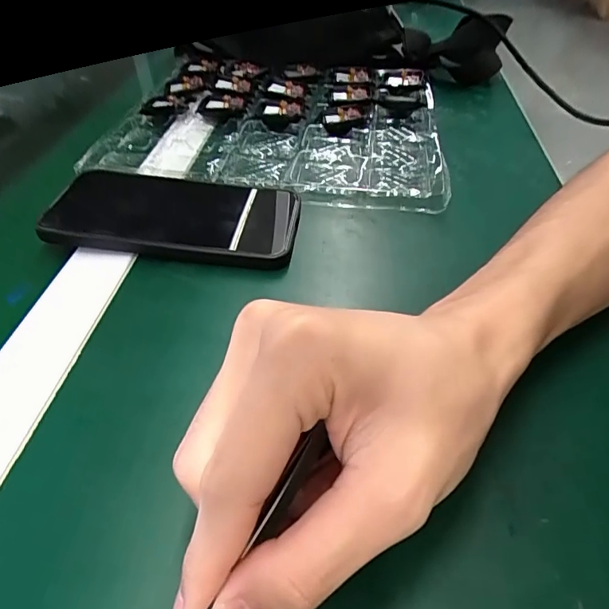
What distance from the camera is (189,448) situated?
0.150 m

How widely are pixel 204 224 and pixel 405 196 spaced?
0.488 feet

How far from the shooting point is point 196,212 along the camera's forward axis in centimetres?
31.3

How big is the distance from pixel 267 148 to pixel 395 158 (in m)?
0.109

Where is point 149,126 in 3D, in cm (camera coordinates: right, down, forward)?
(-14.5, -16.6, 43.4)

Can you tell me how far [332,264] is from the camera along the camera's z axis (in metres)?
0.293

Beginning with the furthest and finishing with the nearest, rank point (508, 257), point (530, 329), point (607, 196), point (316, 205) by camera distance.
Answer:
point (316, 205)
point (607, 196)
point (508, 257)
point (530, 329)

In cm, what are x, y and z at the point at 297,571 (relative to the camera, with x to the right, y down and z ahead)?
(-0.2, 7.6, 13.2)

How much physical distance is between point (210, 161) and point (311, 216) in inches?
4.35

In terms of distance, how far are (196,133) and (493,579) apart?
0.396 metres

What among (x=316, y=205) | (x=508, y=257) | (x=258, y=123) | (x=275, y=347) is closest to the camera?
(x=275, y=347)

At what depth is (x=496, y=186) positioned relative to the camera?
42.8cm

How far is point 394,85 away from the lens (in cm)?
49.4

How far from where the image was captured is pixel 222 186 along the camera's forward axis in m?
0.339

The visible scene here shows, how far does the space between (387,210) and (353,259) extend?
64mm

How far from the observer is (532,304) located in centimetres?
19.7

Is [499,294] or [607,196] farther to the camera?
[607,196]

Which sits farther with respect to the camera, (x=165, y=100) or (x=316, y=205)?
(x=165, y=100)

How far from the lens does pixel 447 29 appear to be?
56.4cm

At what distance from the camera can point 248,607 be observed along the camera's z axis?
0.137 metres

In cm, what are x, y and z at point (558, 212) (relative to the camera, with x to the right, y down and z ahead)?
(13.9, -5.0, 25.4)

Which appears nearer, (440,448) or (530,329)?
(440,448)
